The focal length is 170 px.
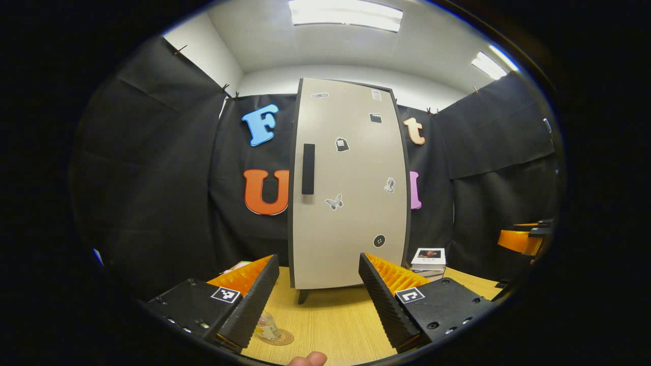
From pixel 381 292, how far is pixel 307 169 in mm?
377

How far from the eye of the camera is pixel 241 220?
0.84 metres

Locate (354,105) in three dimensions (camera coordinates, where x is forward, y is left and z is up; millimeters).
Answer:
(484, -103, 301)

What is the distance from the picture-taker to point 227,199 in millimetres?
838

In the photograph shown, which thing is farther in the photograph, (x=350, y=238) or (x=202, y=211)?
(x=202, y=211)

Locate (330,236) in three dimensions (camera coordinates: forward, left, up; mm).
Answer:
(417, -19, -159)

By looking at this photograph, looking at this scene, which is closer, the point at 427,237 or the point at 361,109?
the point at 361,109

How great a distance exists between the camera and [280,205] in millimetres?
857

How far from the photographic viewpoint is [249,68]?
1402mm

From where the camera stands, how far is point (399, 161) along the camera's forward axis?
1.560 feet

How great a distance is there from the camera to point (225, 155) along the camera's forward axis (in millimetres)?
869

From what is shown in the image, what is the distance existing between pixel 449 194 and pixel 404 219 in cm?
78.3

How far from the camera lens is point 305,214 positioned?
415 mm

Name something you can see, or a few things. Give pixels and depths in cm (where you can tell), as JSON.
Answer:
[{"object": "wooden bench", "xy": [326, 315]}, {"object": "tall beige cabinet", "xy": [348, 187], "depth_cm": 44.0}, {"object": "small clear bottle", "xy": [266, 327]}, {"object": "dark handle", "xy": [308, 169], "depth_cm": 42.6}]

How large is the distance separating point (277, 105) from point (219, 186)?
0.74 m

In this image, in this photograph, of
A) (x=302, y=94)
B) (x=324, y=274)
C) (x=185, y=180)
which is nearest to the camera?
(x=324, y=274)

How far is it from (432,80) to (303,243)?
8.254ft

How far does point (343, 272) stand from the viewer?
406 mm
